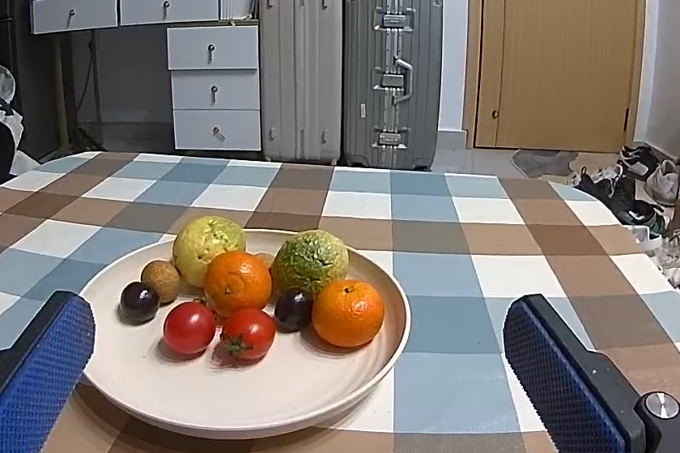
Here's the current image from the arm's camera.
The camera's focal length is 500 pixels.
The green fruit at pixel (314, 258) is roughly 1.7 inches across.
